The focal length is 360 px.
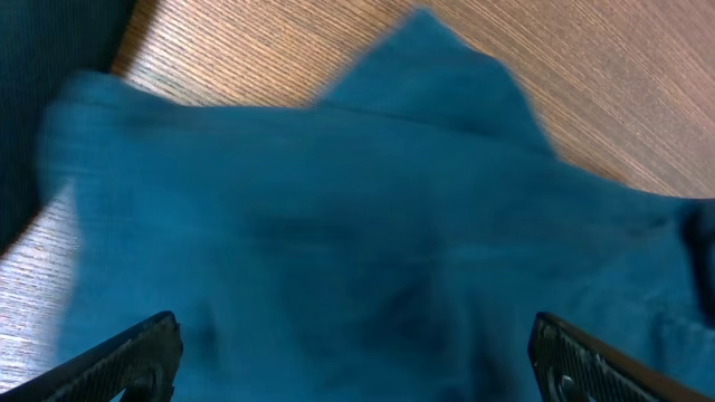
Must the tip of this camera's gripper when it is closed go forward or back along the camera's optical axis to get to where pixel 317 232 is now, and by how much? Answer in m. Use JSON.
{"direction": "forward", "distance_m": 0.069}

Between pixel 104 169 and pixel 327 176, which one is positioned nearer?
pixel 104 169

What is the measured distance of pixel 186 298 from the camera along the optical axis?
144 millimetres

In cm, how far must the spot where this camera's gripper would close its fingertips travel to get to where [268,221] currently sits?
7.4

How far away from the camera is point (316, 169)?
0.529 ft

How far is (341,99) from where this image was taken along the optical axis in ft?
0.547

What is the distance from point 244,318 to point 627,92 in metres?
0.272

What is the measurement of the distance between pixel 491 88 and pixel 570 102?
6.3 cm

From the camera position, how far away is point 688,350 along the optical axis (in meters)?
0.279

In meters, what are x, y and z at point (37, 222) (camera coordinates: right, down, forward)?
(-0.113, 0.007, 0.126)

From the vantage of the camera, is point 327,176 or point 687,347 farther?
point 687,347

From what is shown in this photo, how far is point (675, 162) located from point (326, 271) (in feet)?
0.889

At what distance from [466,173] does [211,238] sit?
130 mm

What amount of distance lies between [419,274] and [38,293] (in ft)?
0.521

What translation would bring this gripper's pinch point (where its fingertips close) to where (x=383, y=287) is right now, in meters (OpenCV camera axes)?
(0.014, 0.009, 0.087)

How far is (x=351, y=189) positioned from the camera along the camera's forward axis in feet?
0.554

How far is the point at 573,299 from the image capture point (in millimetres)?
241

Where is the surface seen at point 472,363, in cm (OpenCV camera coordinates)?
(6.5, 9.3, 20.7)

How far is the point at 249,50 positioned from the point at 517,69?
14.6cm

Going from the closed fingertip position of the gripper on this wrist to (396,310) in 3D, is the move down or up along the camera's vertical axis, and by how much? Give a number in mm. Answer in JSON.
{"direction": "down", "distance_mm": 22}

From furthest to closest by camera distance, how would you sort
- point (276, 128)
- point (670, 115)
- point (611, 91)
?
1. point (670, 115)
2. point (611, 91)
3. point (276, 128)

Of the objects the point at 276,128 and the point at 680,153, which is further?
the point at 680,153

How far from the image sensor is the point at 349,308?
6.88 inches

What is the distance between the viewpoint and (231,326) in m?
0.151

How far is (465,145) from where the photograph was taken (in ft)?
0.635

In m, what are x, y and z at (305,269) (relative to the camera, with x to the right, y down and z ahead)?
(-0.024, 0.031, 0.164)

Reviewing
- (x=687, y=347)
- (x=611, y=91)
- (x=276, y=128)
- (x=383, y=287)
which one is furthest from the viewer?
(x=687, y=347)
